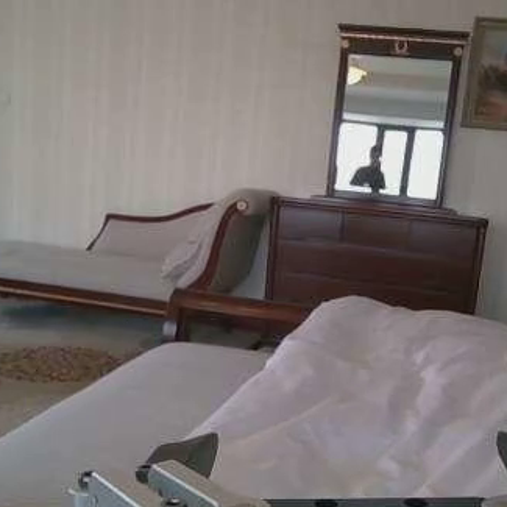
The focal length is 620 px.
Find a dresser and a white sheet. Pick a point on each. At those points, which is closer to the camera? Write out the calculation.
Dresser: pixel (404, 256), depth ≈ 323.0 cm
White sheet: pixel (379, 401), depth ≈ 97.8 cm
Depths: 97.8 < 323.0
Closer to the camera: white sheet
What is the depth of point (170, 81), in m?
3.711
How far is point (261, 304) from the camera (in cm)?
188.4
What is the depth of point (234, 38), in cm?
361.7
